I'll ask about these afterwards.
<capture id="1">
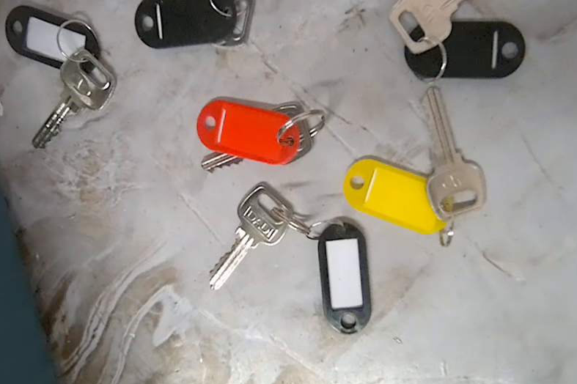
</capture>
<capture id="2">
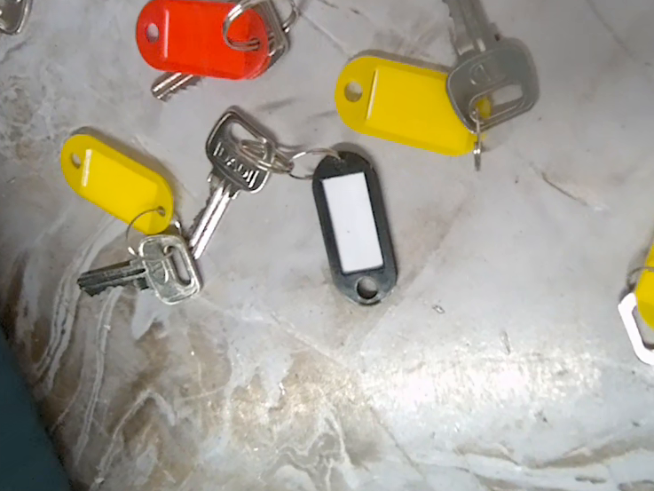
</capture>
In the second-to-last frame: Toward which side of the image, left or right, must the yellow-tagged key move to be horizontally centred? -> Left
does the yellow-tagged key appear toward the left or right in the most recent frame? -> Left
